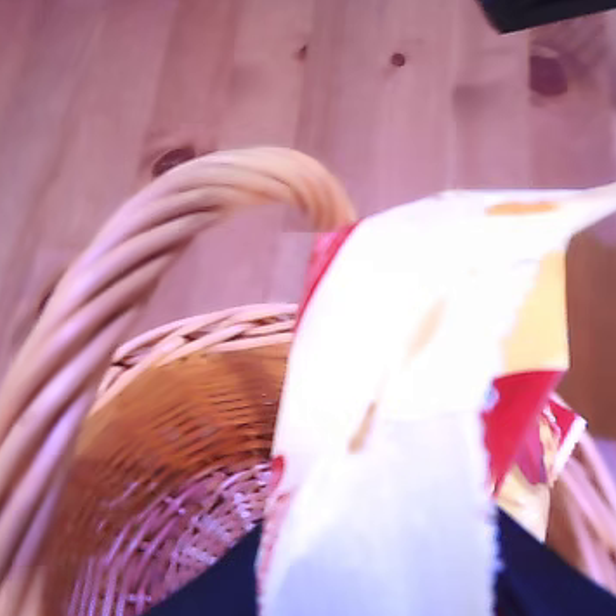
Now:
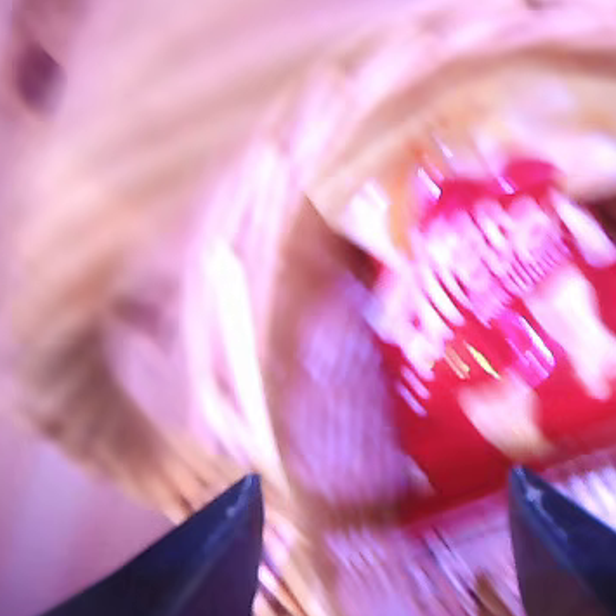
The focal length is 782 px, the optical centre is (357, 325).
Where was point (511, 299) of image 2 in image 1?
hidden
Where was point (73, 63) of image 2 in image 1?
out of view
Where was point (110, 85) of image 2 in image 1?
out of view
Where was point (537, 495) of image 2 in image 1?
on the gripper
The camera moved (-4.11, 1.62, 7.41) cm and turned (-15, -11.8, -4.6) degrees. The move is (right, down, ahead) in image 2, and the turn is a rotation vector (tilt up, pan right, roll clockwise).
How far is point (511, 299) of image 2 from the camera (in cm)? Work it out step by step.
Match in image 1: hidden, so can't triangulate
Estimated depth: about 24.4 cm
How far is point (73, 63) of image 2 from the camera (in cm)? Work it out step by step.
Match in image 1: out of view, so can't triangulate
Estimated depth: about 38.2 cm
